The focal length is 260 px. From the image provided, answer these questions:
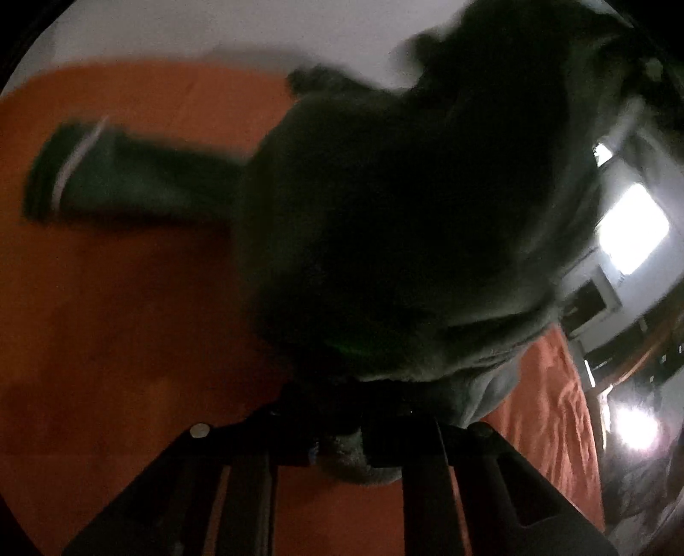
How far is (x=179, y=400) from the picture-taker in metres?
0.151

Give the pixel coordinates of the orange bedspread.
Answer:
(120,325)

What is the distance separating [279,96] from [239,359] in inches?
19.49

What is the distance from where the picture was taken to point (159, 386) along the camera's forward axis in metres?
0.148

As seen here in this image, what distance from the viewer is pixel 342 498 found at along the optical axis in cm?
16.0

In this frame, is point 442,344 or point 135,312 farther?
point 135,312

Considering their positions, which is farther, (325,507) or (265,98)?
(265,98)

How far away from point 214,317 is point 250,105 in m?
0.379

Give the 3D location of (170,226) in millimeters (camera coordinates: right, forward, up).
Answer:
(-166, 210, 57)

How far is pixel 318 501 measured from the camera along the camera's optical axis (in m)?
0.153

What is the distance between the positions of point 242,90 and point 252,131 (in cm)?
16.3

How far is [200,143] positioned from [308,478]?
390 millimetres

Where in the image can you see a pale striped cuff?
(64, 171)

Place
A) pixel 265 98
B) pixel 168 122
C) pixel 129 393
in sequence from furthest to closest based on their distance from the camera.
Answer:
pixel 265 98 → pixel 168 122 → pixel 129 393

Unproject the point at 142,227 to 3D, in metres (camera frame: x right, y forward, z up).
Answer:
(-0.192, 0.195, 0.056)

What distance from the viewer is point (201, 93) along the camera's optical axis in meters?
0.318

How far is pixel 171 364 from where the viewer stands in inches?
6.30

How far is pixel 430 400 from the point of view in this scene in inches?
3.95

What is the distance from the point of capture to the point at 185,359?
16.7cm
